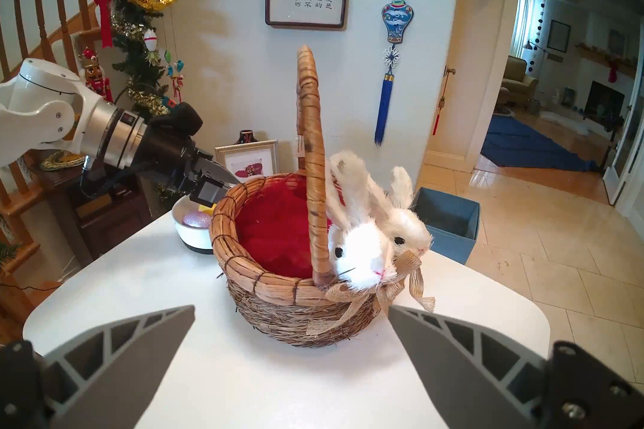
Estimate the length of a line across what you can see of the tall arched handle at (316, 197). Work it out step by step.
Real size: about 21.0 cm
Endpoints: (302, 46), (325, 286)
Apparent size = sqrt((325 - 302)^2 + (286 - 46)^2) = 241 px
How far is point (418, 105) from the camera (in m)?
1.304
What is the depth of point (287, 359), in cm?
32.1
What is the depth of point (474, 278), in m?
0.415
